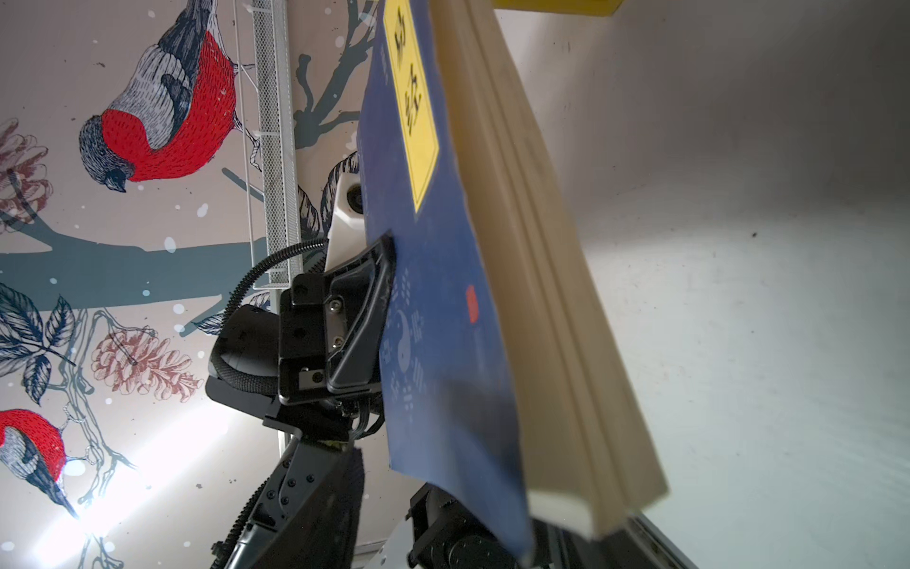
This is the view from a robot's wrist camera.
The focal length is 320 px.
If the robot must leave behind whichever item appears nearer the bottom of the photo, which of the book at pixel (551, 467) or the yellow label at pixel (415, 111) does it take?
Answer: the yellow label
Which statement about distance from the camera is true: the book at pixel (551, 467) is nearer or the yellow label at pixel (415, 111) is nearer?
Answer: the book is nearer
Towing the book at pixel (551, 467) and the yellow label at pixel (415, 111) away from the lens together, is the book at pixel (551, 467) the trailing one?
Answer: yes
